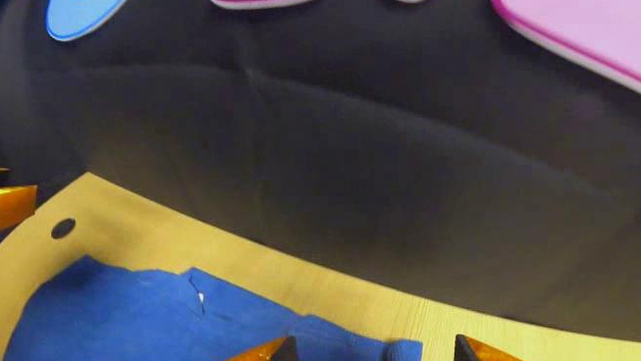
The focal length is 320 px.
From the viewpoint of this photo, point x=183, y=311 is 0.299 m away.
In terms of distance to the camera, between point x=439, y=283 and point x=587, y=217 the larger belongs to point x=439, y=283.
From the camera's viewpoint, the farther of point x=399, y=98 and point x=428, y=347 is point x=428, y=347.
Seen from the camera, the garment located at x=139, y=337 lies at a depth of 0.262 m.
